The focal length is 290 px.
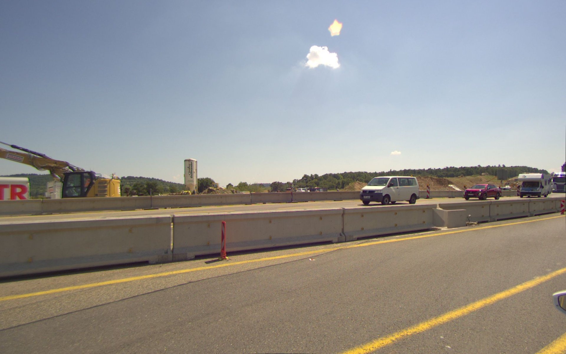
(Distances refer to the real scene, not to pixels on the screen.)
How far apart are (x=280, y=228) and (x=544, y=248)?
5908 millimetres

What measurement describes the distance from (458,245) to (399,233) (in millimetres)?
1650

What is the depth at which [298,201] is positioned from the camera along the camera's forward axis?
19.5 m

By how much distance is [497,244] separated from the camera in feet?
22.0

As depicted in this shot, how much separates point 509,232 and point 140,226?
943 centimetres

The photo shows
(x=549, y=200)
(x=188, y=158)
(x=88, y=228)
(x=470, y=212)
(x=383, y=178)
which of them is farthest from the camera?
(x=188, y=158)

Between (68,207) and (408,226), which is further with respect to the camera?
(68,207)

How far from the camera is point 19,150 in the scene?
19333 mm

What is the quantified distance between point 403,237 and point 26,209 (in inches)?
713

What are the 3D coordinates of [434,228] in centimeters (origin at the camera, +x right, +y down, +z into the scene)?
(457, 145, 889)

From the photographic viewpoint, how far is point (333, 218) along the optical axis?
7.19 metres

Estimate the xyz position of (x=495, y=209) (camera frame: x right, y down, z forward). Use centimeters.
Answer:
(884, 120, 1221)

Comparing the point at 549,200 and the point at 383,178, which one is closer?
the point at 549,200

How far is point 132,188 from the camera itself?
130 feet

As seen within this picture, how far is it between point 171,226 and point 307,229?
3.00 meters

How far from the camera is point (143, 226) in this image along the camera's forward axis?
515 centimetres

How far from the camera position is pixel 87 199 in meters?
16.5

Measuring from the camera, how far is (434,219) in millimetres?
9432

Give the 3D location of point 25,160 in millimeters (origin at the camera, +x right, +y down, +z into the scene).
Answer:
(-17322, -1186, 19380)

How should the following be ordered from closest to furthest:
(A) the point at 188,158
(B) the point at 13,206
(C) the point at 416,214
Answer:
(C) the point at 416,214, (B) the point at 13,206, (A) the point at 188,158

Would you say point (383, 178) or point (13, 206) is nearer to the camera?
point (13, 206)

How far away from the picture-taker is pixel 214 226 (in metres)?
5.70

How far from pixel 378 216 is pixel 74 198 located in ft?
53.9
